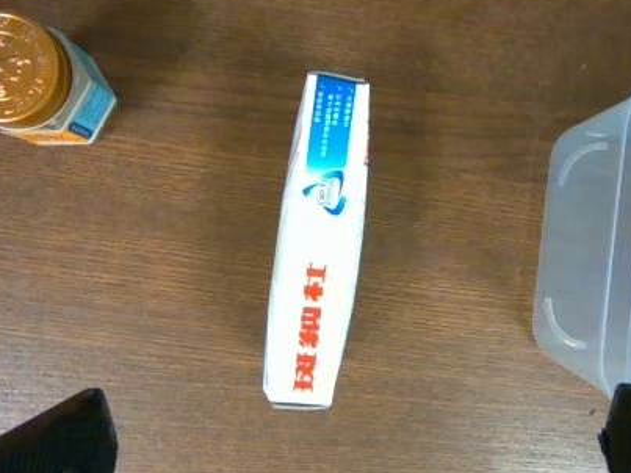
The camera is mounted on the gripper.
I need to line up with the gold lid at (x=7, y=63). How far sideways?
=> Left by 0.122 meters.
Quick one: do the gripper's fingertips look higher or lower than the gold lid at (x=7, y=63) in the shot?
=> Lower.
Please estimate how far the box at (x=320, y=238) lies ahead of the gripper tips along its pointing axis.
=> 0.096 meters.
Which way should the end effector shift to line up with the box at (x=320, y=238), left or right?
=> Left.
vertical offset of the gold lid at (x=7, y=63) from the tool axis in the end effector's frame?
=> Up by 0.049 meters.
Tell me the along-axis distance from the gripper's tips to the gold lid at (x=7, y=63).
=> 0.110 meters.
